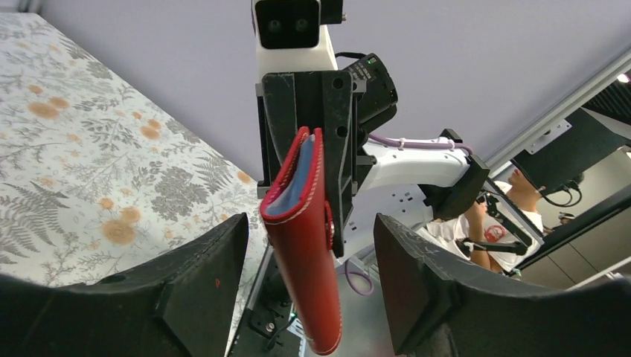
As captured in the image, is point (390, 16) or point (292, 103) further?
point (390, 16)

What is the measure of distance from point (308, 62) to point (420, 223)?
1.271 feet

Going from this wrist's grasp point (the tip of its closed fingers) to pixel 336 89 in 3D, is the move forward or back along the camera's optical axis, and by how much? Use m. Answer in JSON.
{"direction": "forward", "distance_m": 0.062}

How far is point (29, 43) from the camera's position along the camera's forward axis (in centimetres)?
63.1

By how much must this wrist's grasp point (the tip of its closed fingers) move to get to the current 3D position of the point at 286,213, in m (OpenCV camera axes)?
(-0.009, -0.007, -0.031)

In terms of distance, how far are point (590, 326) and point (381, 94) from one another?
0.943 ft

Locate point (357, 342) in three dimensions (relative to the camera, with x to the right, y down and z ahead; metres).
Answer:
(0.086, 0.343, 0.679)

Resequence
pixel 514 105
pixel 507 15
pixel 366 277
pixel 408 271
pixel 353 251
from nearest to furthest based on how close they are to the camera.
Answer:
1. pixel 408 271
2. pixel 353 251
3. pixel 507 15
4. pixel 514 105
5. pixel 366 277

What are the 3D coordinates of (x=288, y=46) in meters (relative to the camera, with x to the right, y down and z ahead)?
(-0.020, -0.096, 0.227)

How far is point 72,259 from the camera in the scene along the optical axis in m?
0.41

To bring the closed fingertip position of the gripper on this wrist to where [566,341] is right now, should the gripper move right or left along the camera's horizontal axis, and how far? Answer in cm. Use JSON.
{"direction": "right", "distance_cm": 3.4}

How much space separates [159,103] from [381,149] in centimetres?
64.5

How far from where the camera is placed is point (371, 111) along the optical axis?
0.31 m

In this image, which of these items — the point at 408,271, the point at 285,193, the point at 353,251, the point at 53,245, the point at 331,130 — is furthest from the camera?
the point at 353,251

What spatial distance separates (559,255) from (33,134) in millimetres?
5205

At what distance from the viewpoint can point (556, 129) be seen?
84.3cm

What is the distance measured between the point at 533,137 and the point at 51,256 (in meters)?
0.98

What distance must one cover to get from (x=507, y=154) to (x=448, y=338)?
0.88m

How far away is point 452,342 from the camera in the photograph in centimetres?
6.5

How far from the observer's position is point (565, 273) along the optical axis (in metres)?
3.96

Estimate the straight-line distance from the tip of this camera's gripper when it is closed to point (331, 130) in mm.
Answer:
78

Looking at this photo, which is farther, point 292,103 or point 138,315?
point 292,103

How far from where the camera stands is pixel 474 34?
27.28 inches

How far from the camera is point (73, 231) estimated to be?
1.443 ft

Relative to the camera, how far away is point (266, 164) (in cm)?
24.7

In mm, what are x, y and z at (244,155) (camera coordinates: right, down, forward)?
(-193, -71, 852)
